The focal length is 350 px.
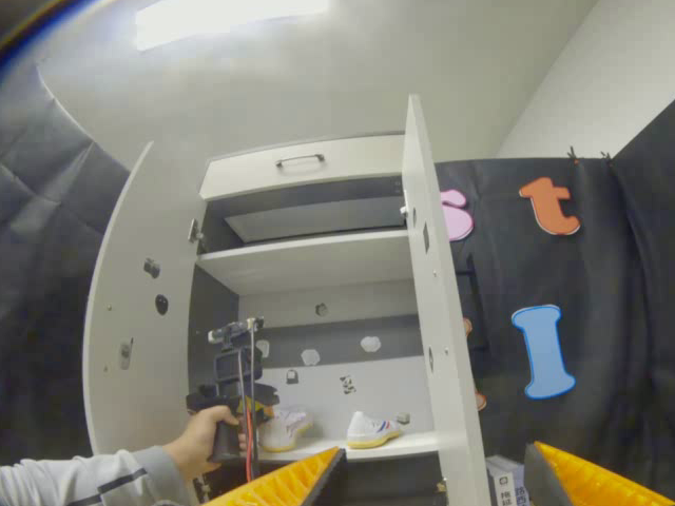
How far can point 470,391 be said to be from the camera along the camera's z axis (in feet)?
0.913

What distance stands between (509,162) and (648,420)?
4.092 ft

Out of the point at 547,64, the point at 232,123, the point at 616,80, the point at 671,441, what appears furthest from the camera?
the point at 232,123

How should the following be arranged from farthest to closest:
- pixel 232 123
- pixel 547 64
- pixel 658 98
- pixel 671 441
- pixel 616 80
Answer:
1. pixel 232 123
2. pixel 547 64
3. pixel 616 80
4. pixel 658 98
5. pixel 671 441

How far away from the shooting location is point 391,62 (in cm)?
194.3

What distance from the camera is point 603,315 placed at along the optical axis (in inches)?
31.96

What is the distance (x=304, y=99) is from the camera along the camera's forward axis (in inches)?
88.22

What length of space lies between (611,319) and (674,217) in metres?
0.476

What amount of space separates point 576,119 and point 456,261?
4.624ft

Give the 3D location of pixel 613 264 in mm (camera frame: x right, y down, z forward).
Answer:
(924, 2, 877)

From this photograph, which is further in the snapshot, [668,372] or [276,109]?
[276,109]

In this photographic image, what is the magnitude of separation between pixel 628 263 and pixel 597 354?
41.2cm

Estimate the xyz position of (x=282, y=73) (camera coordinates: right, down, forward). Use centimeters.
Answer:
(-46.7, -137.7, 199.3)

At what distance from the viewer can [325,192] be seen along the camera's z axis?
2.748 ft

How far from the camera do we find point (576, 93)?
145.4 centimetres

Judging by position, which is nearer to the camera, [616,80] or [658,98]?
[658,98]

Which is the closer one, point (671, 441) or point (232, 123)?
point (671, 441)

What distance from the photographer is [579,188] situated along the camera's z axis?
1.065 meters

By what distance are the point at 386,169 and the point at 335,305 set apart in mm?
436

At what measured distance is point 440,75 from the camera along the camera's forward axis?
2.031m

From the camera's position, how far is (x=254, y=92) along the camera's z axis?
83.70 inches

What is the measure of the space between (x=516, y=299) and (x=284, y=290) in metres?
0.701

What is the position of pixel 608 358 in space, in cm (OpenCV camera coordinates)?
(81.9, 34.9, 74.4)
